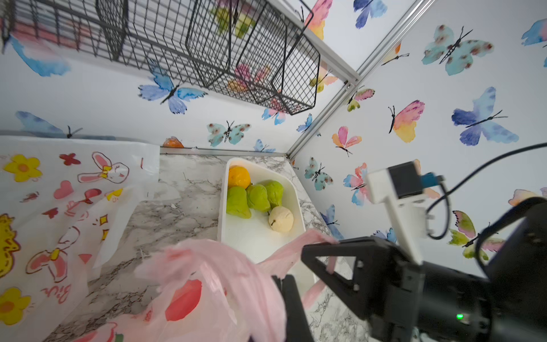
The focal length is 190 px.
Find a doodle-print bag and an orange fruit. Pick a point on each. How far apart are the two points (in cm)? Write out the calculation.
Doodle-print bag: pixel (59, 207), depth ~ 26.4 cm
Orange fruit: pixel (238, 177), depth ~ 52.1 cm
Gap across the image ~ 20.1 cm
Depth gap = 52.1 - 26.4 = 25.7 cm
Total distance = sqrt(gap across the image**2 + depth gap**2) = sqrt(20.1**2 + 25.7**2) = 32.6 cm
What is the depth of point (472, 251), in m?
0.534
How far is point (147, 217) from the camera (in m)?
0.391
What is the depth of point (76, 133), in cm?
39.5
